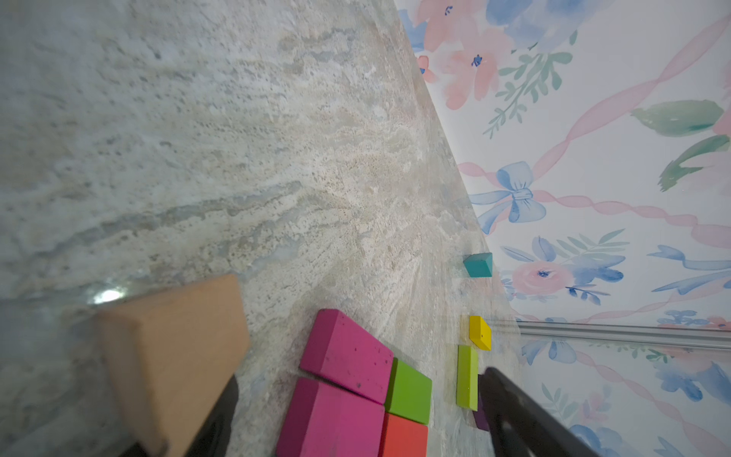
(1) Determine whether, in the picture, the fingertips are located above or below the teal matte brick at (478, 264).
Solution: The fingertips appear below the teal matte brick at (478, 264) in the picture.
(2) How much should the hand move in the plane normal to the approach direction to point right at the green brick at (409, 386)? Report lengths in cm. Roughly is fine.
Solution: The sideways and vertical offset from the gripper's axis to the green brick at (409, 386) is 3 centimetres right and 8 centimetres down.
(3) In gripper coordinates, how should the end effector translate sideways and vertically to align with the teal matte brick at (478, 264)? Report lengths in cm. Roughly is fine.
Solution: Move the gripper 17 centimetres right and 11 centimetres down.
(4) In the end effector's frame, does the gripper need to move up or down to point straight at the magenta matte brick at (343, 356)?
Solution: Move the gripper down.
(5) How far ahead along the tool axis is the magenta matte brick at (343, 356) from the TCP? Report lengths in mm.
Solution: 26 millimetres from the fingertips.
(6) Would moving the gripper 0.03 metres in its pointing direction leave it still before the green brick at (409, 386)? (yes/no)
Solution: Yes.
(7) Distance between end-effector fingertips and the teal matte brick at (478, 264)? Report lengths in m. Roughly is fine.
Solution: My estimate: 0.32 metres.
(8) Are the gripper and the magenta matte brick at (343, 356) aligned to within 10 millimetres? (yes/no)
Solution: No.
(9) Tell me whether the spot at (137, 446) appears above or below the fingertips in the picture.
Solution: The spot at (137, 446) appears below the fingertips in the picture.
